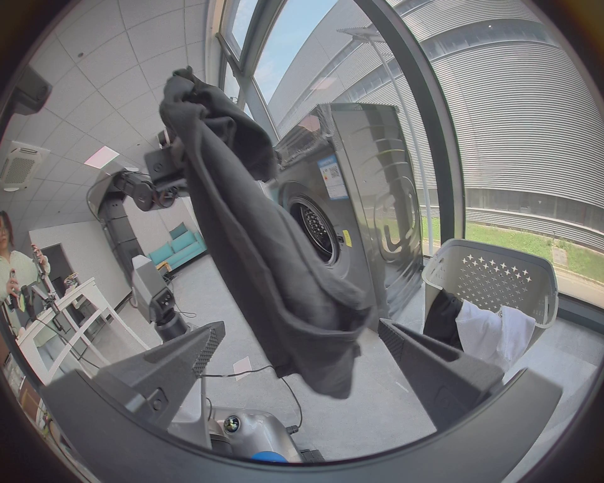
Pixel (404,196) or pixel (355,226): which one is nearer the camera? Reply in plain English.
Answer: Pretty sure it's pixel (355,226).
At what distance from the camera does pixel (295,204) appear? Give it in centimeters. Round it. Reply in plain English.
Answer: 70 cm or so.
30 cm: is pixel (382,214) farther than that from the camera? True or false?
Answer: true
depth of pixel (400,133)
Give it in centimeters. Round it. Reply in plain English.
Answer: It's roughly 46 cm from the lens.
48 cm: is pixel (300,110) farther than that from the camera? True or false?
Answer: true
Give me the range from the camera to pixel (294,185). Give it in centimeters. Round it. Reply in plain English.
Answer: Estimated at 58 cm.
